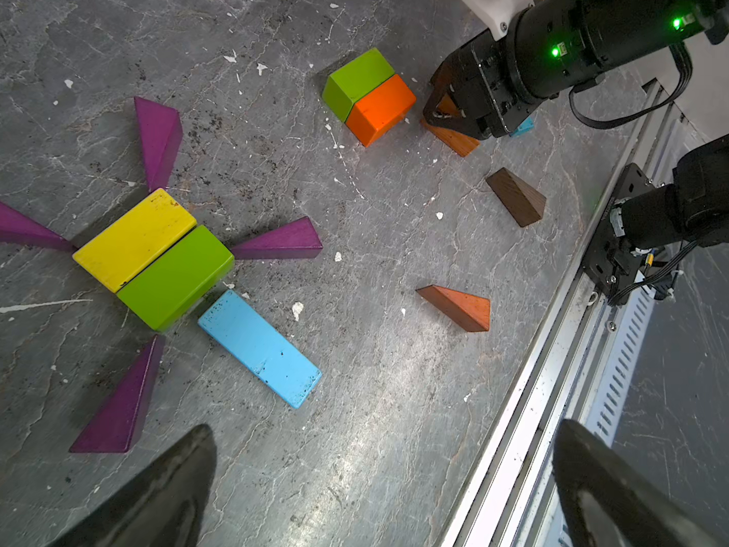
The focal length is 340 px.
Laterally, the light-blue bar lies away from the gripper tips by 8 cm left.
I can touch the yellow brick at pixel column 135, row 239 with my fingertips by moving 15 cm left, 0 cm up and 12 cm forward.
Measured sideways from the fingers, the position of the green brick at pixel column 176, row 275 is 13 cm left.
